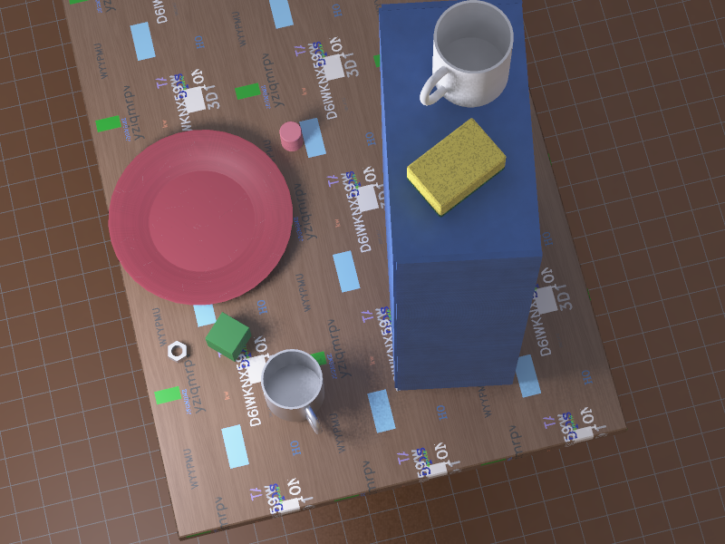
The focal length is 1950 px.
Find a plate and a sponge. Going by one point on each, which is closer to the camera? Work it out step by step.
Plate: at (200, 217), depth ≈ 282.7 cm
Sponge: at (456, 167), depth ≈ 215.5 cm
Compare the depths: 215.5 < 282.7
Closer to the camera: sponge
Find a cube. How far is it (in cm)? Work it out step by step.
Location: (228, 336)
Opposite edges: (212, 326), (243, 346)
Span in pixels = √((243 − 212)² + (346 − 326)²) = 37 px
Physical span ≈ 5.2 cm
Depth = focal length × physical span / span in pixels = 1950 × 5.2 / 37 = 274.1 cm
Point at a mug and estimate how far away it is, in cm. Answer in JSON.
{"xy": [469, 54], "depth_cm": 222.8}
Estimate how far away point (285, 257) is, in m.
2.81
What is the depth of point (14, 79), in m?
3.55
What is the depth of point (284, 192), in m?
2.81
